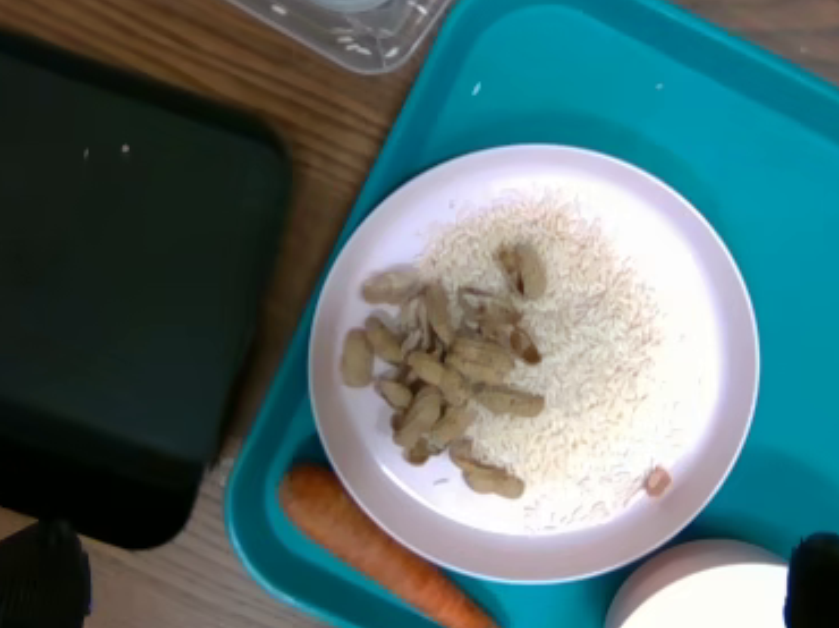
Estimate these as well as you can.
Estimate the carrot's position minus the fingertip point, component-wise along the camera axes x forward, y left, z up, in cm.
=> (21.7, 5.0, -5.3)
